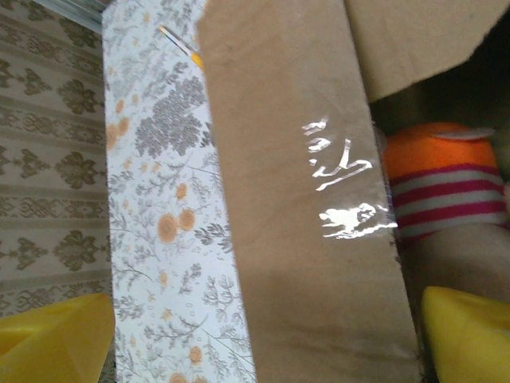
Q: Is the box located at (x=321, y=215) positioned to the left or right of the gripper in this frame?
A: Right, judging by the image.
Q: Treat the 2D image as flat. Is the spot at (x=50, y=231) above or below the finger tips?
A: In the 2D image, the spot at (x=50, y=231) is above the finger tips.
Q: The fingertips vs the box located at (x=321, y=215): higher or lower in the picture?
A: The fingertips are lower in the picture.
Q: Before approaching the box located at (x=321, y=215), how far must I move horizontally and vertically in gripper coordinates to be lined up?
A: Move the gripper 1.9 centimetres right and 2.0 centimetres up.
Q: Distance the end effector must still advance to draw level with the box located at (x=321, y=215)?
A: 1.9 centimetres in the pointing direction.
